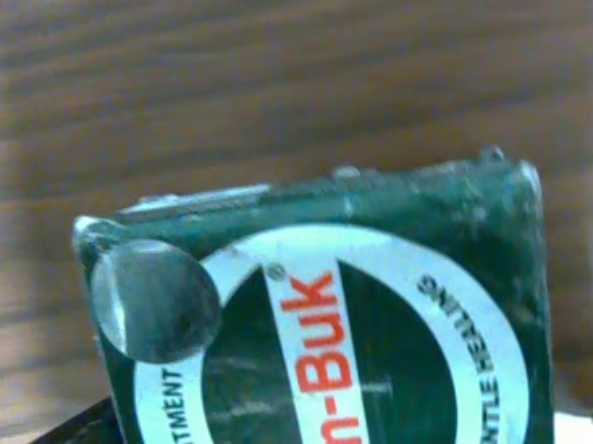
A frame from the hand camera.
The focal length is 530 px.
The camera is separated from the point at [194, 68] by 91 mm.
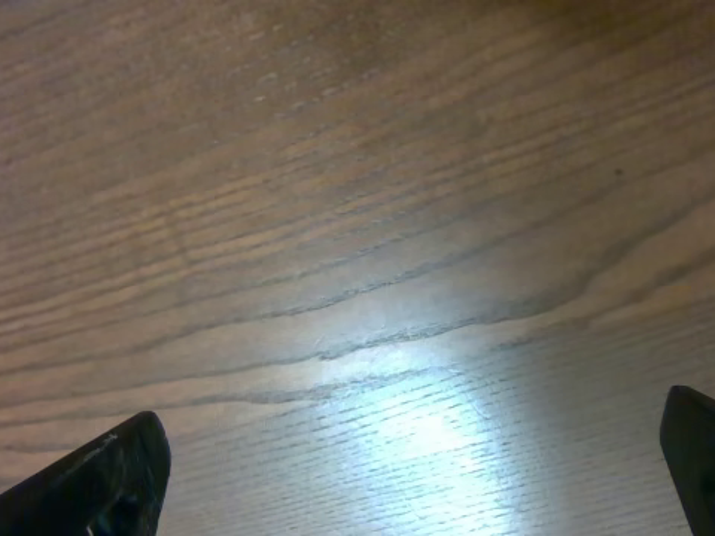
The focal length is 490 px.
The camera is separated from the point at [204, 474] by 265 mm.
